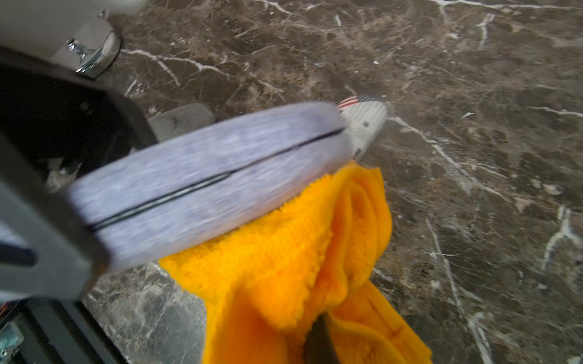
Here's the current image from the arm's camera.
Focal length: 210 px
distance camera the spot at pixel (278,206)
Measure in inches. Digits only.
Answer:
2.9
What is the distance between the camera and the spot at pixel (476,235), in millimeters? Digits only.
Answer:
223
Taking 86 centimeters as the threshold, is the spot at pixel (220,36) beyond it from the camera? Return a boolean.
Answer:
false
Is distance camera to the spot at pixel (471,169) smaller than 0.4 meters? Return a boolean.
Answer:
true
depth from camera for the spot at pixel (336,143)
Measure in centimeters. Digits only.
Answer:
7.3
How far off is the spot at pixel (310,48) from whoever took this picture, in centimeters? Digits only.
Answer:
33.8
